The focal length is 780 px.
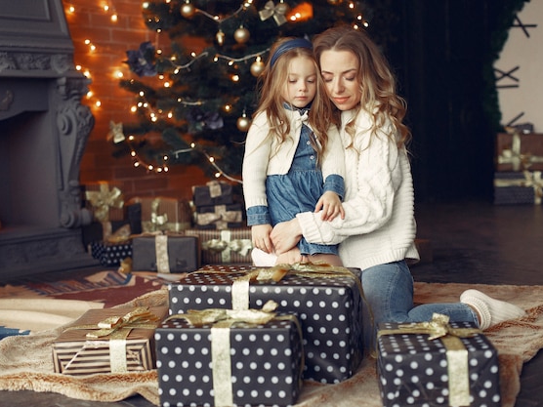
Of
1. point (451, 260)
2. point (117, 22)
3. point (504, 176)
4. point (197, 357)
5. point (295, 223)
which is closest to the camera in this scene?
point (197, 357)

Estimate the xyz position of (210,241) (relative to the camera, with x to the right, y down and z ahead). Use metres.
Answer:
(-0.35, 0.22, 4.39)

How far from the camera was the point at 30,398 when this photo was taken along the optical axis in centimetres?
232

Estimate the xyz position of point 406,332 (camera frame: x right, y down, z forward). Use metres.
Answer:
(0.37, 0.35, 2.11)

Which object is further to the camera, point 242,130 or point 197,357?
point 242,130

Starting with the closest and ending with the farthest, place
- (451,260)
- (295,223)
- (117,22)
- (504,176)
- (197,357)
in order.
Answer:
(197,357) → (295,223) → (451,260) → (117,22) → (504,176)

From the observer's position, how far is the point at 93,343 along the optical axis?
2.42 metres

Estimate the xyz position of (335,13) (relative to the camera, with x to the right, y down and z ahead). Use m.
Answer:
(0.39, -1.17, 4.76)

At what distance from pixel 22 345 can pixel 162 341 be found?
0.92 meters

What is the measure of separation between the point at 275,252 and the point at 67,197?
83.4 inches

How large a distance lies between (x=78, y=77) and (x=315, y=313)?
8.85 feet

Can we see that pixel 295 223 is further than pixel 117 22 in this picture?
No

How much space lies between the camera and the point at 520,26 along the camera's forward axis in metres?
6.94

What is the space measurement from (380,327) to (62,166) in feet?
9.14

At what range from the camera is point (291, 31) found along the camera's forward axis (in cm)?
464

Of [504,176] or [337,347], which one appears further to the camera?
[504,176]

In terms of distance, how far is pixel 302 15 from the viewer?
5.66 m

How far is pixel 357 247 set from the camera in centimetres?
275

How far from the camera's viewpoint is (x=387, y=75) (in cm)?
279

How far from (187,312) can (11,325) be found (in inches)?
50.6

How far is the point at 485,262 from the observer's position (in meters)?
4.20

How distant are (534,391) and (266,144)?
1234 millimetres

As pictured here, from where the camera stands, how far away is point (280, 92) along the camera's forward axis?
9.27ft
